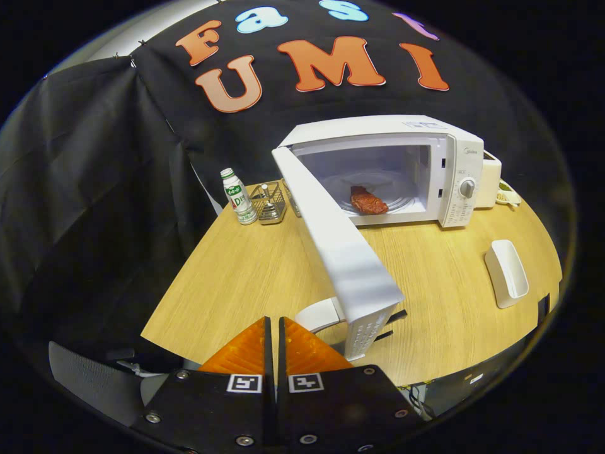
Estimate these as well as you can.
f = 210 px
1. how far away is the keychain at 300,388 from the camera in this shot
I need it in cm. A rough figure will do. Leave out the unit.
Keychain not visible.
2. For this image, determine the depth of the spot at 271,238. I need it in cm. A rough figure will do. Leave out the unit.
52
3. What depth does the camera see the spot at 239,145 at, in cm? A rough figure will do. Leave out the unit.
84
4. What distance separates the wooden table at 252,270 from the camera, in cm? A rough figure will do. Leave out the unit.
45
